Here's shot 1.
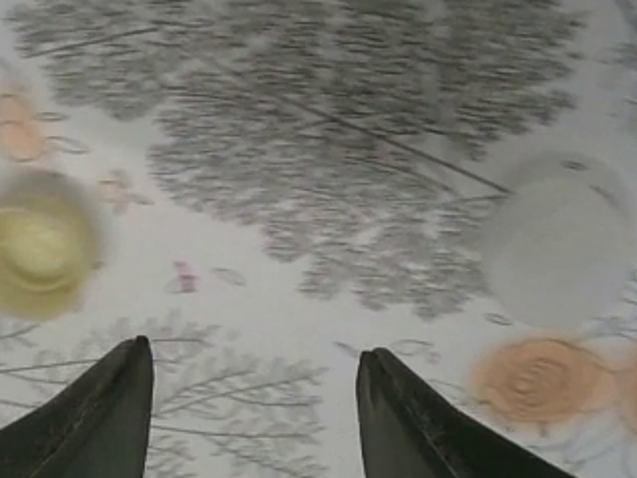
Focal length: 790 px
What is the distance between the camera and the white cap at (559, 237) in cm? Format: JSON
{"value_cm": 18.7}
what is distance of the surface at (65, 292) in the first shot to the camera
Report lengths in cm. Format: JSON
{"value_cm": 19.5}
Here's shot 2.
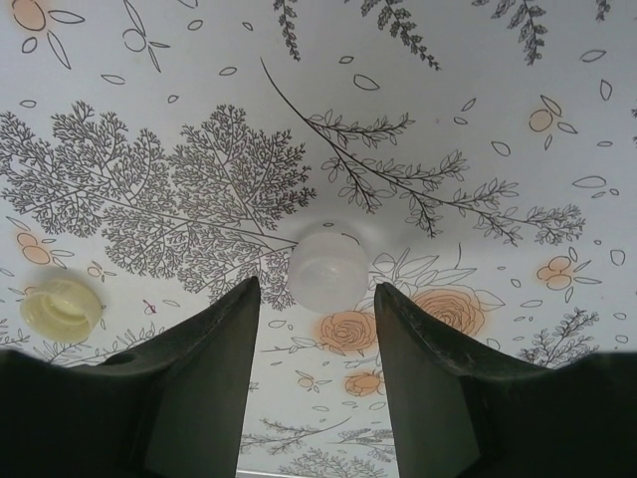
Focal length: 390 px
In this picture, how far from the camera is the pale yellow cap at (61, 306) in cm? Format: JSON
{"value_cm": 17.8}
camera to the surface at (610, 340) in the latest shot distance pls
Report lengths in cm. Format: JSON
{"value_cm": 17.8}
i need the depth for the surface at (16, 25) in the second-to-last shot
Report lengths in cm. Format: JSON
{"value_cm": 16.9}
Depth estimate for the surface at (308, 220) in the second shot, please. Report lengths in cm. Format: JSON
{"value_cm": 15.2}
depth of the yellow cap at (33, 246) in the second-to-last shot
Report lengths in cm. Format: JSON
{"value_cm": 18.9}
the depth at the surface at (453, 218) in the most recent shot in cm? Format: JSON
{"value_cm": 14.8}
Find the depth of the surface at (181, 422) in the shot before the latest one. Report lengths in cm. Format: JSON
{"value_cm": 21.5}
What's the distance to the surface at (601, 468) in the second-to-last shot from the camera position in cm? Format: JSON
{"value_cm": 21.6}
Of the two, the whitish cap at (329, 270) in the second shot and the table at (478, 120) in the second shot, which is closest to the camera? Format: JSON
{"value": "table"}
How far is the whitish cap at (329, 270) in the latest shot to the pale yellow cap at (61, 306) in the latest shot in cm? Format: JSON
{"value_cm": 12.5}
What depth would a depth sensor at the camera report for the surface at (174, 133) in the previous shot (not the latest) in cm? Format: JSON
{"value_cm": 17.9}
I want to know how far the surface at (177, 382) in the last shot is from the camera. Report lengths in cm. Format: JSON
{"value_cm": 6.4}
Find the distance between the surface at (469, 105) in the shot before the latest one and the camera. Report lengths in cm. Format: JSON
{"value_cm": 17.4}
